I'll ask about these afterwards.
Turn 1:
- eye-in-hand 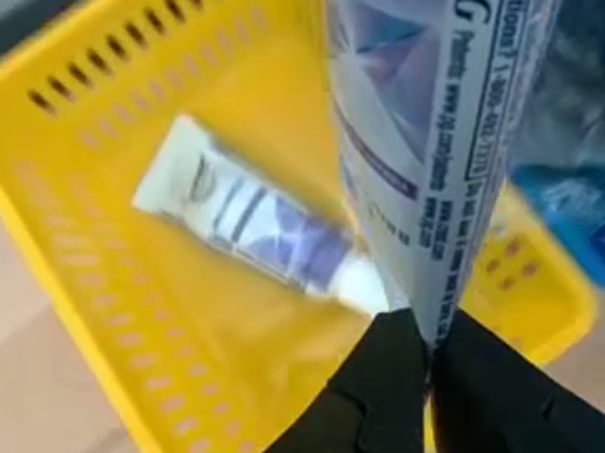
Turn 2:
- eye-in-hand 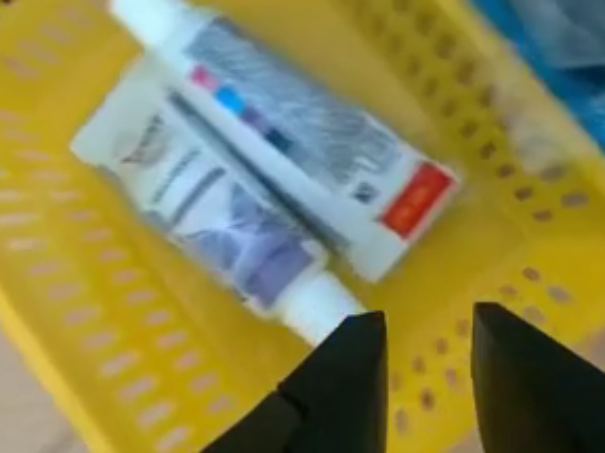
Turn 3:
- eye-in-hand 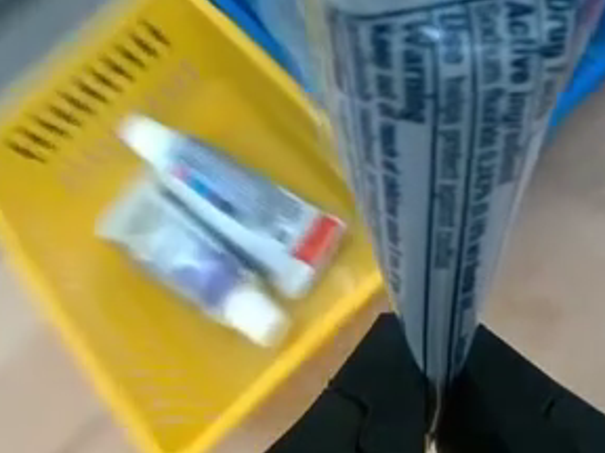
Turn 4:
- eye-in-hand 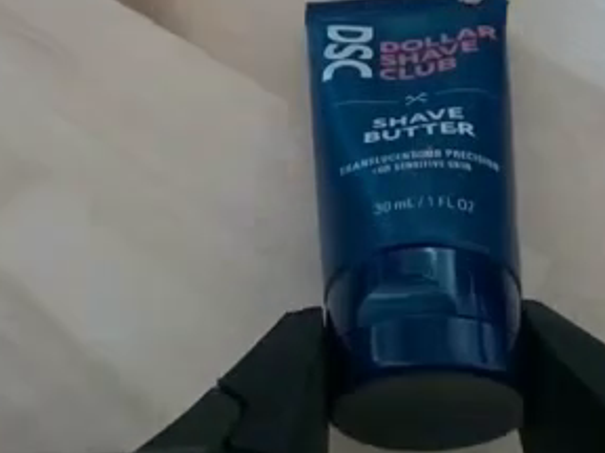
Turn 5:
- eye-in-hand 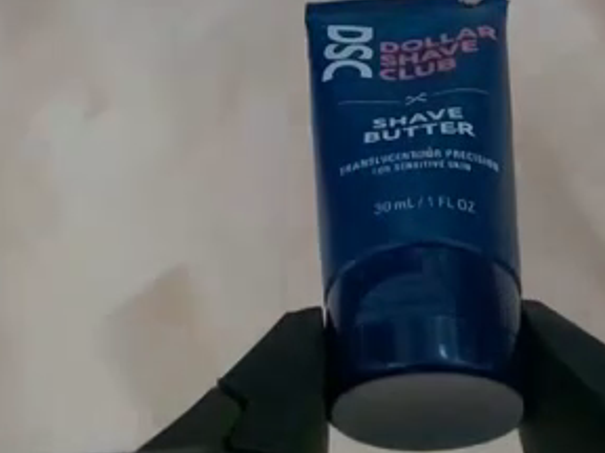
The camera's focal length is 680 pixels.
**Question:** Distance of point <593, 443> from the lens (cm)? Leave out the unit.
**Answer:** 7.0

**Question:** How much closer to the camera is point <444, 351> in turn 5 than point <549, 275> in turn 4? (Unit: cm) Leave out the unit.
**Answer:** 4.4

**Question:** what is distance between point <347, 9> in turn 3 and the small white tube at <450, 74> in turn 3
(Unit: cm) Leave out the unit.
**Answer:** 1.1

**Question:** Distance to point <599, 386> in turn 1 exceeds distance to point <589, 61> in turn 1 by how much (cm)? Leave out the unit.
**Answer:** 5.2

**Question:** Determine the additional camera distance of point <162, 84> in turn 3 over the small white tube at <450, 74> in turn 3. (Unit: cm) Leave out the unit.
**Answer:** 23.6

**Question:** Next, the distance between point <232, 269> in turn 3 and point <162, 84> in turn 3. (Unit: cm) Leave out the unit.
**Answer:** 9.0

